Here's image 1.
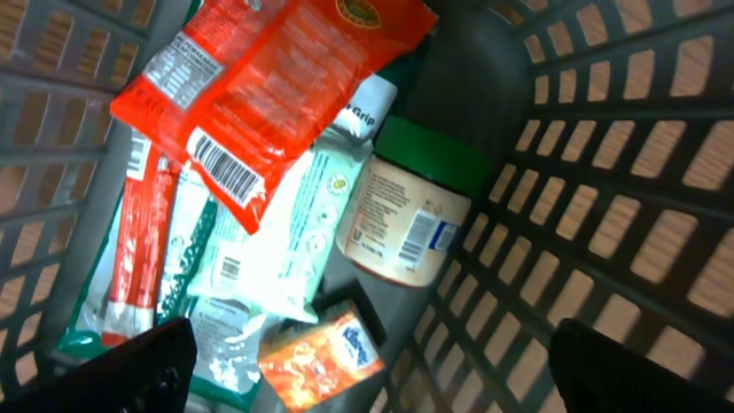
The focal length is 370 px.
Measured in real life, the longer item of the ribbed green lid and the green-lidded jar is the green-lidded jar.
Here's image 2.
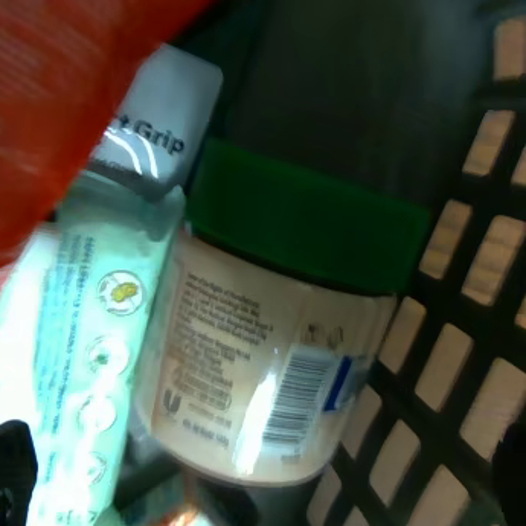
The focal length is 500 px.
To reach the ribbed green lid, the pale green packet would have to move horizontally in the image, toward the right.
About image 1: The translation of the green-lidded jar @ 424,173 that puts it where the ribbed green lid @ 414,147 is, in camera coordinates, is 0.5 centimeters left, 1.4 centimeters up and 0.1 centimeters forward.
